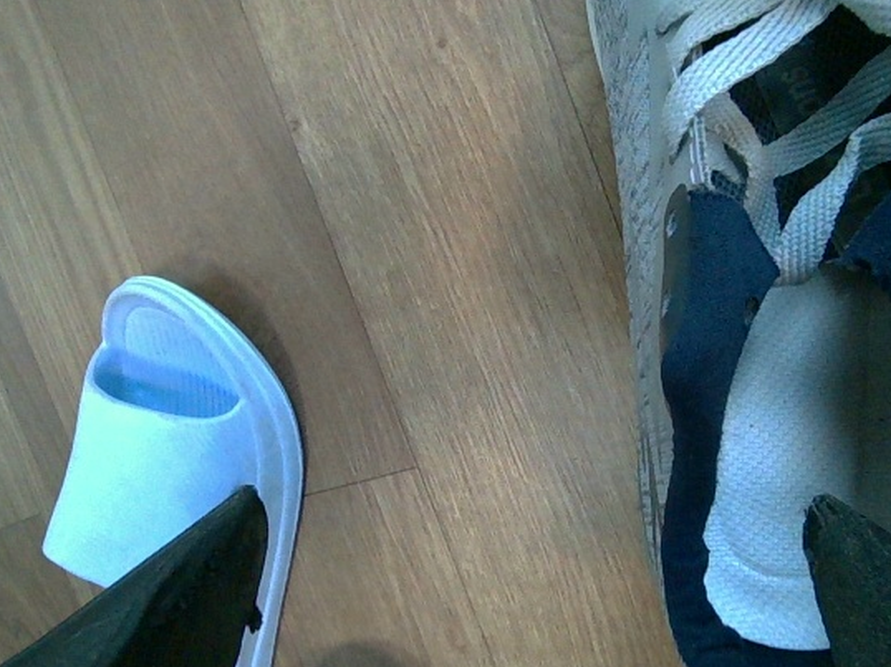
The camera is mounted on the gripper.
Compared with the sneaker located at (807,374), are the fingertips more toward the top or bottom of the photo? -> Bottom
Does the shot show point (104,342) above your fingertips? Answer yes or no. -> Yes
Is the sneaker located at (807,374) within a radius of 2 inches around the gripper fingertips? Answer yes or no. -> No
